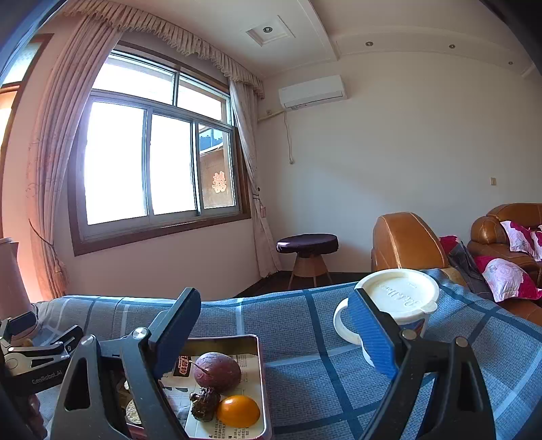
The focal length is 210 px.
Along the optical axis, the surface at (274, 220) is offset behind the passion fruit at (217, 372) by 2.42 m.
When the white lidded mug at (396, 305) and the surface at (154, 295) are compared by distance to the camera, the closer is the white lidded mug at (396, 305).
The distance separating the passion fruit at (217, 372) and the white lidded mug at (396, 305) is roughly 0.19 m.
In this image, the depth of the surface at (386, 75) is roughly 1.66 m.
